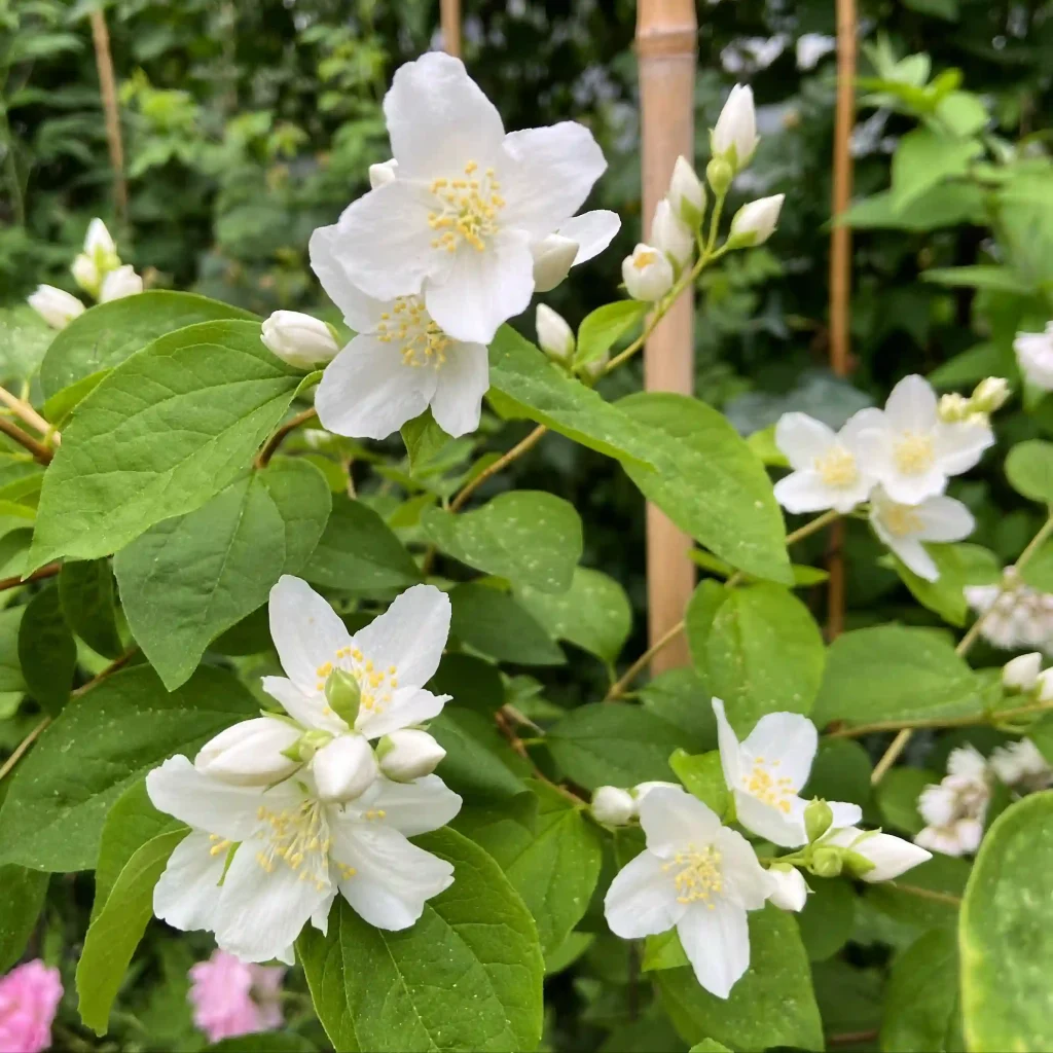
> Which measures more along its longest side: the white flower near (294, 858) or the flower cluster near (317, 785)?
the flower cluster
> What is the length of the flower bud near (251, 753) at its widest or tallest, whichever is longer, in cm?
1.6 cm
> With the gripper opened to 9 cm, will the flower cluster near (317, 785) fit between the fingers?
yes
